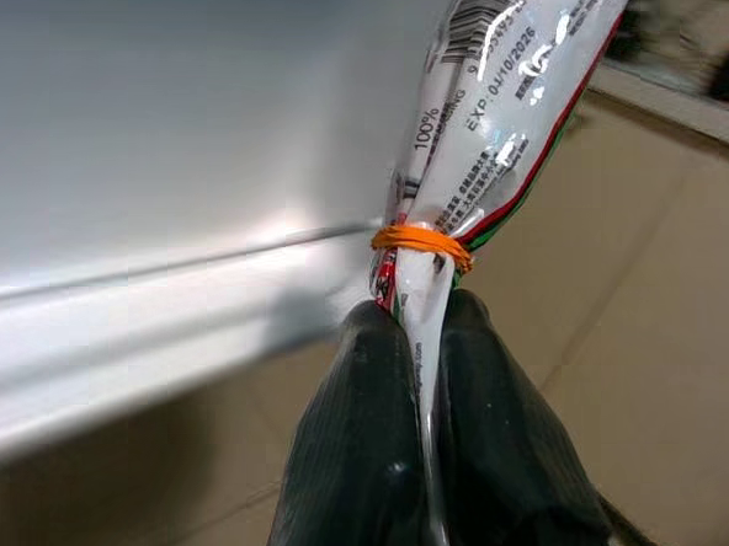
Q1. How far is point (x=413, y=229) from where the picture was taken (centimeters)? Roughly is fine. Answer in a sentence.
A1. Measured from the camera, point (x=413, y=229) is 9 centimeters away.

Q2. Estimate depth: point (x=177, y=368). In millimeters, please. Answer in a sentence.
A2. Relative to the camera, point (x=177, y=368) sits at a depth of 171 millimeters.

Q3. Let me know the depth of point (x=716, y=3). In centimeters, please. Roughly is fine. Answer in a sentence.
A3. The estimated depth of point (x=716, y=3) from the camera is 88 centimeters.

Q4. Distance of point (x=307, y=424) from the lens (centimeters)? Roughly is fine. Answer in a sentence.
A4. Relative to the camera, point (x=307, y=424) sits at a depth of 7 centimeters.

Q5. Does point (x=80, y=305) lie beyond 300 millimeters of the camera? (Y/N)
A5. N.

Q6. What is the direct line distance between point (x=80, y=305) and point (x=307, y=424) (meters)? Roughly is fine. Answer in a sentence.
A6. Point (x=80, y=305) and point (x=307, y=424) sit about 0.14 meters from each other.

